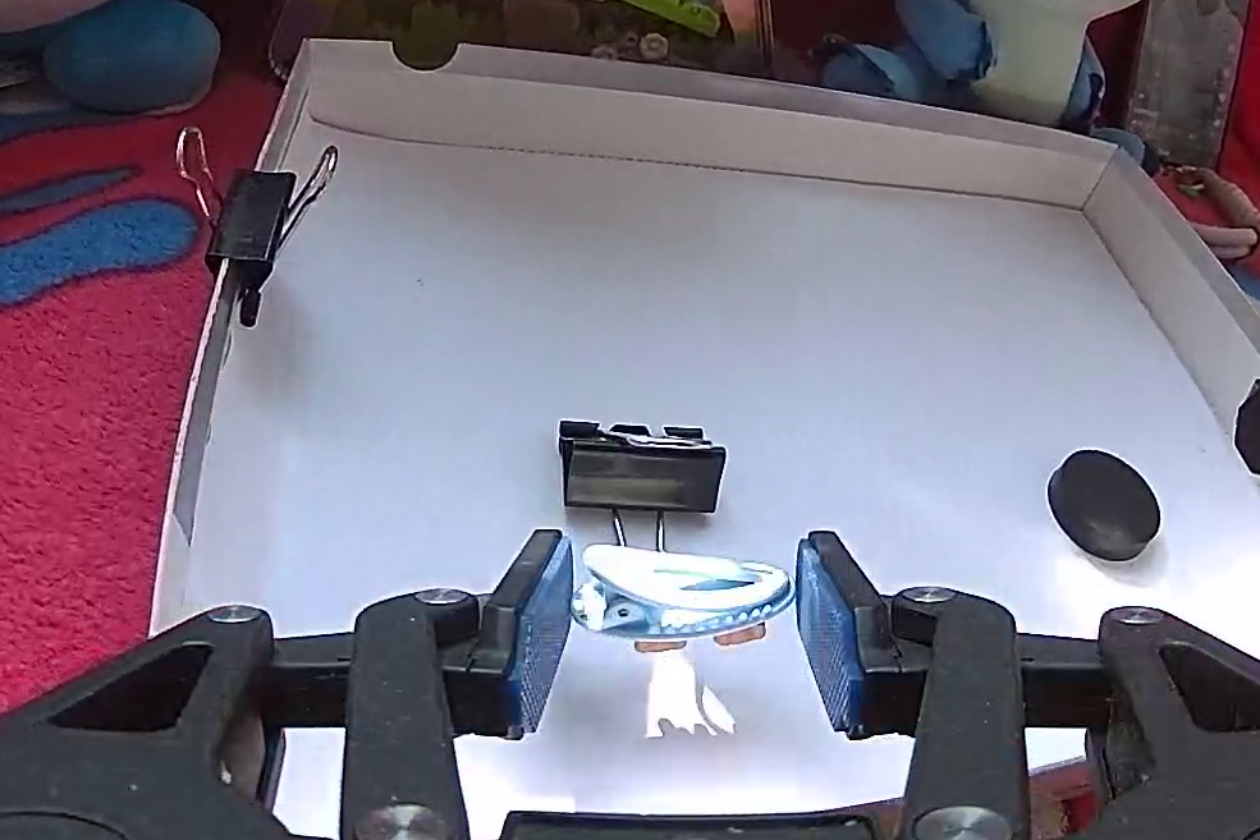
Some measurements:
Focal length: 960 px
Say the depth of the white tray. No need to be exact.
35 centimetres
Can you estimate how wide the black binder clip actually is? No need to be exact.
2 centimetres
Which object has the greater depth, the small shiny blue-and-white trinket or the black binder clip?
The black binder clip
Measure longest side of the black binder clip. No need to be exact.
3 centimetres
